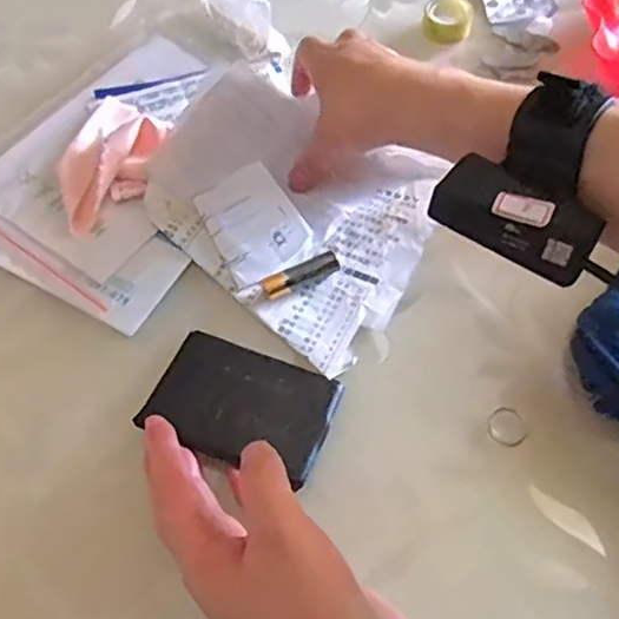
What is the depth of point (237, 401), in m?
0.37
